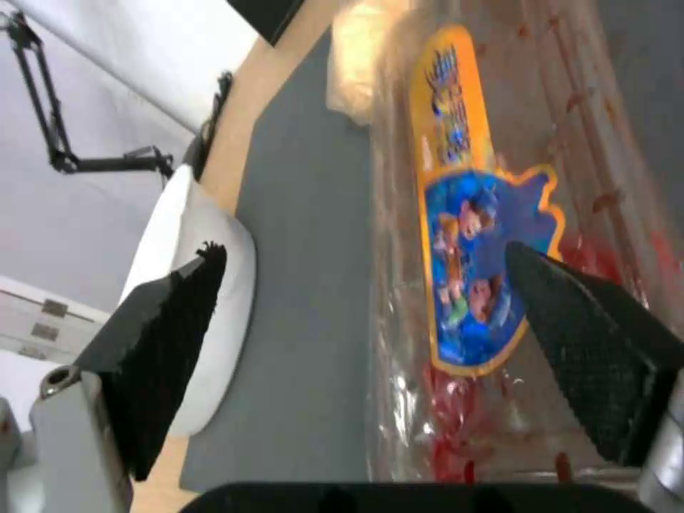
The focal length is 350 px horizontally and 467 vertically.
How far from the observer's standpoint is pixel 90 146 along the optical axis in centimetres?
94.7

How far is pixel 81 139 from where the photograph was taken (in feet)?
3.064

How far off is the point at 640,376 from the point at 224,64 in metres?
0.877

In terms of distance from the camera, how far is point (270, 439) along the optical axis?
274 mm

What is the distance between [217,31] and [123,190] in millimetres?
578

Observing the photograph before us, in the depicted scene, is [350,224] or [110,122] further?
[110,122]

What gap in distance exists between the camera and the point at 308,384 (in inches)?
10.15

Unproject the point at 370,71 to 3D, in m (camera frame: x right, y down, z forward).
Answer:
(0.019, -0.094, 0.243)

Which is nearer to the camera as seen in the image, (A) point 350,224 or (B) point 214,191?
(A) point 350,224

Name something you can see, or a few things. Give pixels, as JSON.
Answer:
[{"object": "tray", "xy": [463, 214]}]

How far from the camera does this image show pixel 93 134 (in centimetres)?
91.8

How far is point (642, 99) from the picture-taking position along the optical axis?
5.59 inches

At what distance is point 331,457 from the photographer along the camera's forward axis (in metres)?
0.219

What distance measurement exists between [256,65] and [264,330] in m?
0.477

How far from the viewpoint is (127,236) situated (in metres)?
1.071

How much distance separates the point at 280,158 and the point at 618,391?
1.265ft

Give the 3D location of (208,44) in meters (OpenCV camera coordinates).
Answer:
(-0.299, -0.344, 0.770)

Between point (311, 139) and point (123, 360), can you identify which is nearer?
point (123, 360)
